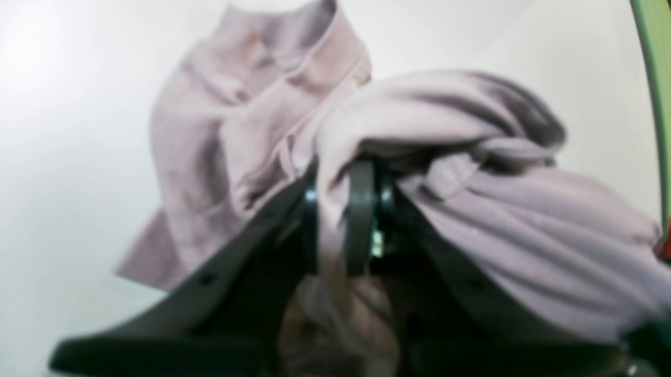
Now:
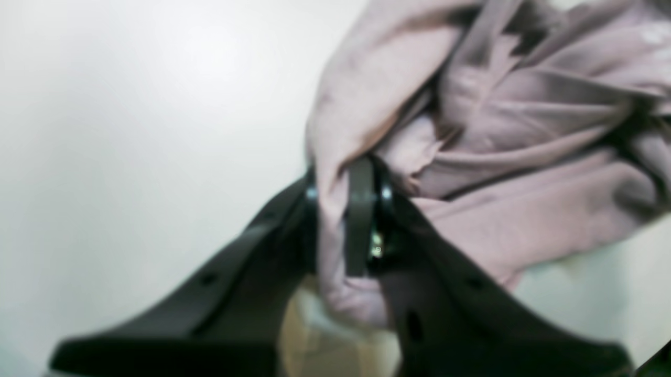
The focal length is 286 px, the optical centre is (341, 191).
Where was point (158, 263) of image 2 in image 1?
out of view
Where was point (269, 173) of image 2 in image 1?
out of view
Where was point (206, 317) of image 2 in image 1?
on the gripper
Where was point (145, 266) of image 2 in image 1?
out of view
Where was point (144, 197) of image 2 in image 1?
out of view
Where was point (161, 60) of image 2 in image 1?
out of view
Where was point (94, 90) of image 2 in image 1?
out of view
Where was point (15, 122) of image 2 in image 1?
out of view
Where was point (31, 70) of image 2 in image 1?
out of view
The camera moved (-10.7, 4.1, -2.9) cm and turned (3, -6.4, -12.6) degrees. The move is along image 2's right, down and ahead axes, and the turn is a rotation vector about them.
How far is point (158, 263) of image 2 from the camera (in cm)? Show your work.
Match in image 1: out of view, so can't triangulate
Estimated depth ≈ 11.9 cm
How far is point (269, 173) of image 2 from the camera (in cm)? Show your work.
Match in image 1: out of view, so can't triangulate
Estimated depth ≈ 13.0 cm
